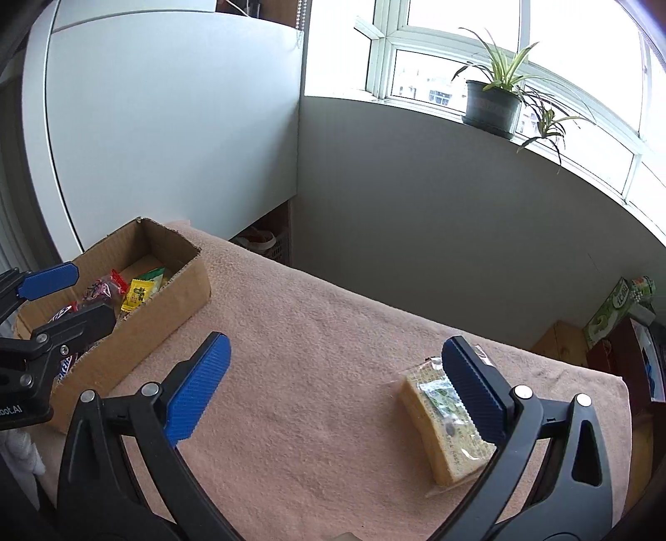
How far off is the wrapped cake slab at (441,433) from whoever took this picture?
0.145 meters

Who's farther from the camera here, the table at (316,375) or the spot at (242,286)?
The spot at (242,286)

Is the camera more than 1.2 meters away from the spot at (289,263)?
No

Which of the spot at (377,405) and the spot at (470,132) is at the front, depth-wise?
The spot at (377,405)

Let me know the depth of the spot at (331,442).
0.165 meters

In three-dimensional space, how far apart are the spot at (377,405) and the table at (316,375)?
0.060 meters

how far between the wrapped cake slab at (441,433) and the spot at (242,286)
0.255 meters

